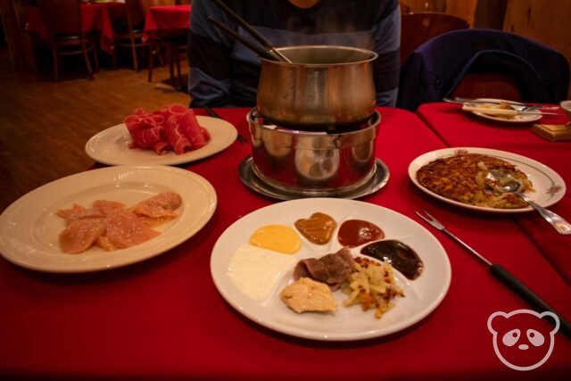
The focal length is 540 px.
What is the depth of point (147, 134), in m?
0.942
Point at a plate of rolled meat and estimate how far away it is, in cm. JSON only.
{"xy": [161, 137], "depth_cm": 95.7}
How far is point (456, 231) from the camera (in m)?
0.724
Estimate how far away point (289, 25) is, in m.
1.273
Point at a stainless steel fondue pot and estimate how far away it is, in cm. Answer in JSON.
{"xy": [318, 87], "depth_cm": 72.6}
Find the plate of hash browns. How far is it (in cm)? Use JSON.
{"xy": [476, 183], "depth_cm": 80.2}
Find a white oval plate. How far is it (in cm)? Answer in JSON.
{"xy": [344, 316], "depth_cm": 59.2}
